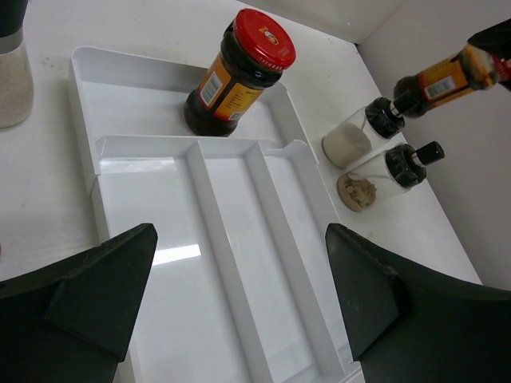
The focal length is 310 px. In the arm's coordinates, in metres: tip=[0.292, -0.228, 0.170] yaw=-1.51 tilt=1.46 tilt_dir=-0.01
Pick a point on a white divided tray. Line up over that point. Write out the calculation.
White divided tray: pixel (240, 306)
Spot straight below the gripper: (145, 298)
Gap right in the picture ≈ 0.082 m
Gap up in the picture ≈ 0.000 m
Picture right, in the arm's axes = (cos(yaw), sin(yaw)) = (cos(-1.51), sin(-1.51)) = (0.061, -0.998)
Picture up, in the arm's axes = (-sin(yaw), cos(yaw)) = (0.998, 0.061)
Move = gap right * picture right + gap up * picture up = 0.082 * (0.061, -0.998) + 0.000 * (0.998, 0.061) = (0.005, -0.082) m
Goal = tip + move = (0.292, -0.228) + (0.005, -0.082) = (0.297, -0.310) m
Distance to move = sqrt(0.005^2 + (-0.082)^2) = 0.082 m
Lined up before moving (within 0.02 m)? 0.082 >= 0.02, so no
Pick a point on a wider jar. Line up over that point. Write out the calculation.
Wider jar: pixel (258, 51)
Spot straight below the gripper: (145, 298)
Gap right in the picture ≈ 0.024 m
Gap up in the picture ≈ 0.181 m
Picture right, in the arm's axes = (cos(yaw), sin(yaw)) = (cos(-1.51), sin(-1.51)) = (0.061, -0.998)
Picture up, in the arm's axes = (-sin(yaw), cos(yaw)) = (0.998, 0.061)
Move = gap right * picture right + gap up * picture up = 0.024 * (0.061, -0.998) + 0.181 * (0.998, 0.061) = (0.182, -0.013) m
Goal = tip + move = (0.292, -0.228) + (0.182, -0.013) = (0.474, -0.241) m
Distance to move = sqrt(0.182^2 + (-0.013)^2) = 0.182 m
Lined up before moving (within 0.02 m)? 0.182 >= 0.02, so no
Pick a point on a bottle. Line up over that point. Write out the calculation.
Bottle: pixel (391, 173)
Spot straight below the gripper: (145, 298)
Gap right in the picture ≈ 0.267 m
Gap up in the picture ≈ 0.176 m
Picture right, in the arm's axes = (cos(yaw), sin(yaw)) = (cos(-1.51), sin(-1.51)) = (0.061, -0.998)
Picture up, in the arm's axes = (-sin(yaw), cos(yaw)) = (0.998, 0.061)
Move = gap right * picture right + gap up * picture up = 0.267 * (0.061, -0.998) + 0.176 * (0.998, 0.061) = (0.192, -0.256) m
Goal = tip + move = (0.292, -0.228) + (0.192, -0.256) = (0.484, -0.484) m
Distance to move = sqrt(0.192^2 + (-0.256)^2) = 0.320 m
Lined up before moving (within 0.02 m)? 0.320 >= 0.02, so no
